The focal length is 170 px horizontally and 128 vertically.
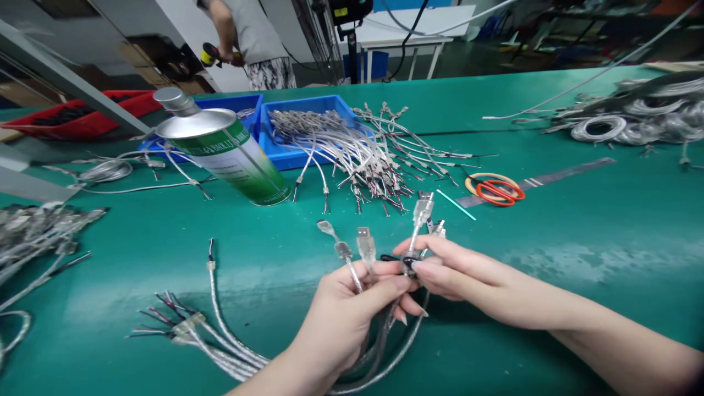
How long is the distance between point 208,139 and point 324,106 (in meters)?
0.50

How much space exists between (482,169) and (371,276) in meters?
0.39

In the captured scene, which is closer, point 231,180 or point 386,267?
point 386,267

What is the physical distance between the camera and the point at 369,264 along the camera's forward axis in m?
0.17

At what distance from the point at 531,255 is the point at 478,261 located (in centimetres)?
20.2

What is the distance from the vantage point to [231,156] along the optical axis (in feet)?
0.71

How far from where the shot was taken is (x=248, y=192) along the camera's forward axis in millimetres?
287

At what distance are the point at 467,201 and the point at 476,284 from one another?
0.806 feet

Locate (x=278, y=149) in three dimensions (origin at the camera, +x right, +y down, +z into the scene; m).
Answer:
(-0.192, -0.166, 0.436)

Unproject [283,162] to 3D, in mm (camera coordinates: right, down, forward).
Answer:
(-154, -105, 374)

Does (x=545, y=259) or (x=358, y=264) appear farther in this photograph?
(x=545, y=259)

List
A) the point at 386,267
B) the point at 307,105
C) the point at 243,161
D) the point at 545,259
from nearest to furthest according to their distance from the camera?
the point at 386,267 < the point at 243,161 < the point at 545,259 < the point at 307,105

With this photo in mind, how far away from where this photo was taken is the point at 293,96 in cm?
100.1

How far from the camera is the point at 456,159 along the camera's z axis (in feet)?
1.31

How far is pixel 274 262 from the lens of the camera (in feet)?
0.85

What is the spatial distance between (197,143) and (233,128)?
4.4cm

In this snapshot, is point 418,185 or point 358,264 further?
point 418,185

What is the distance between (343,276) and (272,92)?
4.539 feet

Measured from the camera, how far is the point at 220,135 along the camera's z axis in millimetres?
192

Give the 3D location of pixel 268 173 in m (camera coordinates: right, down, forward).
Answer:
(-0.139, -0.055, 0.278)

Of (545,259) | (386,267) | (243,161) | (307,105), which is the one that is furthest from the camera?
(307,105)

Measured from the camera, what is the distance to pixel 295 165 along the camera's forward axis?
0.38 meters

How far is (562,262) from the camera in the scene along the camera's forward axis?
0.818 ft
